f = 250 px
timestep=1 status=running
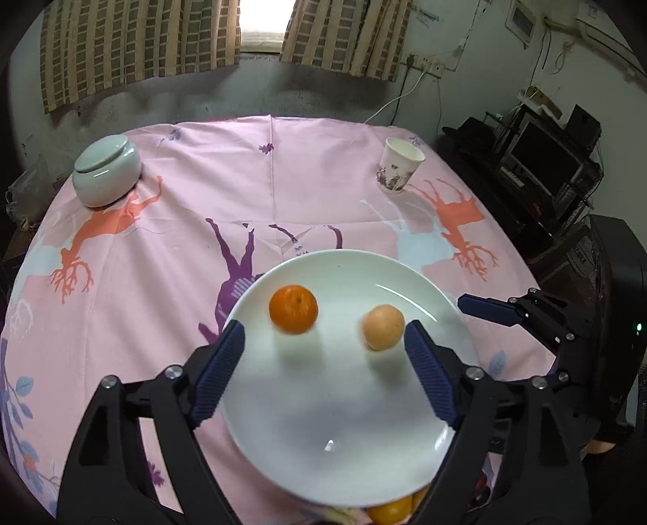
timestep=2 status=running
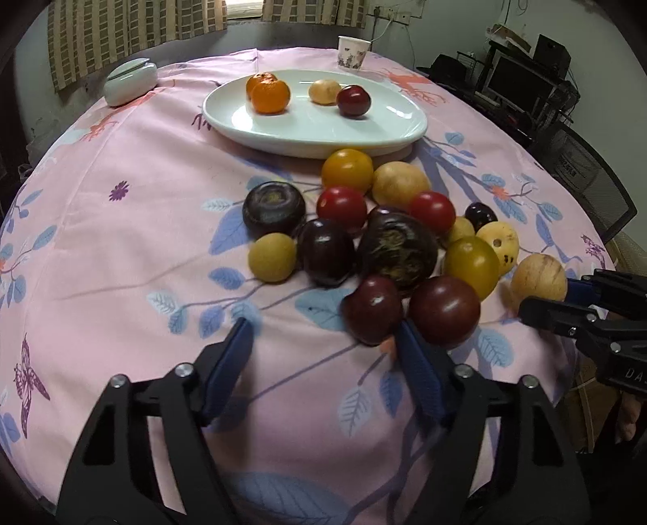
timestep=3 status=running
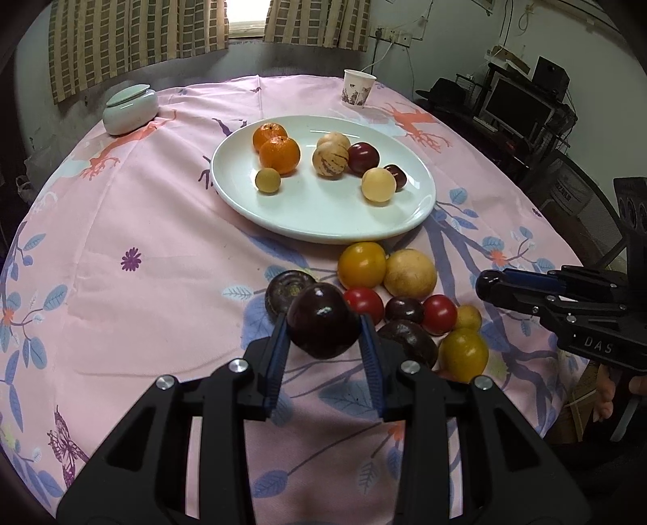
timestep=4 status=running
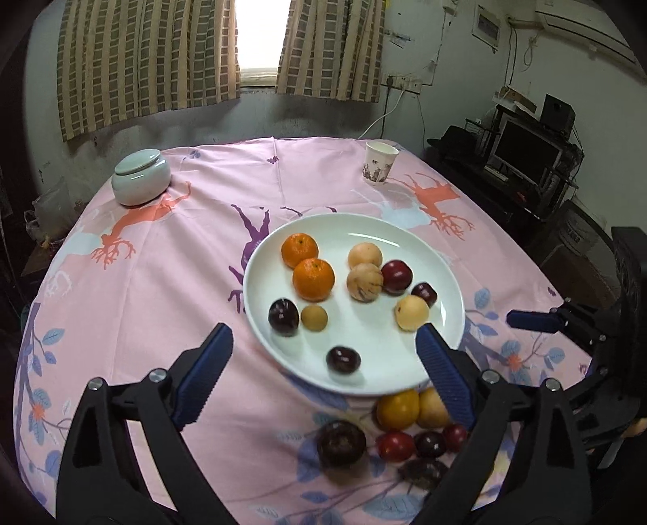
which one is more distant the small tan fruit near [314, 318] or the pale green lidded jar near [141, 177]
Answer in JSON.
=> {"answer": "pale green lidded jar"}
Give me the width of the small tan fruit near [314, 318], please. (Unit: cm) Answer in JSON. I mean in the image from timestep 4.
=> {"answer_cm": 2.7}
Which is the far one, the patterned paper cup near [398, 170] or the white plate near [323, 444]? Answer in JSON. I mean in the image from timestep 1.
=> {"answer": "patterned paper cup"}
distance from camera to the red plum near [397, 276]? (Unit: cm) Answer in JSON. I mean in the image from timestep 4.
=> {"answer_cm": 27.6}
